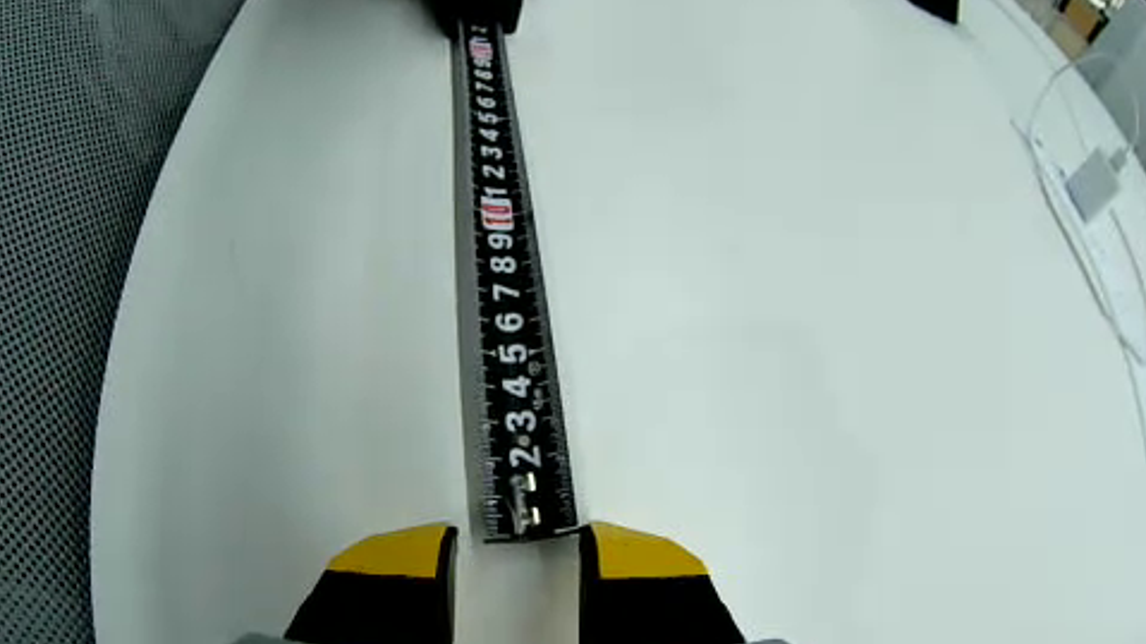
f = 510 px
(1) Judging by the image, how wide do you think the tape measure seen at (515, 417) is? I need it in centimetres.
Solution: Approx. 2.7cm.
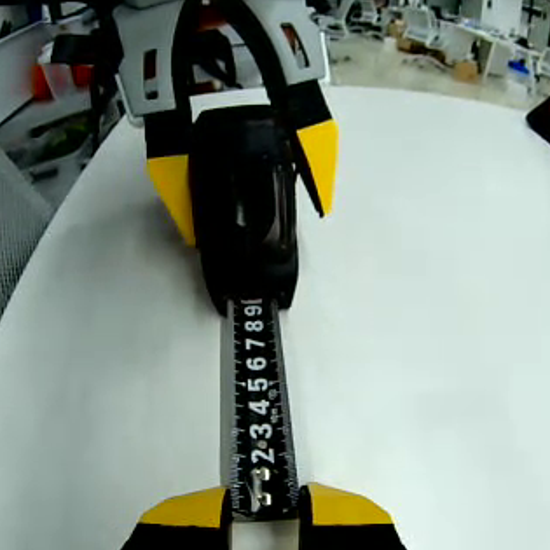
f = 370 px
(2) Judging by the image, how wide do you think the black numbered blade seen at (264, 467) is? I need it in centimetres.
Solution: Approx. 2.1cm.
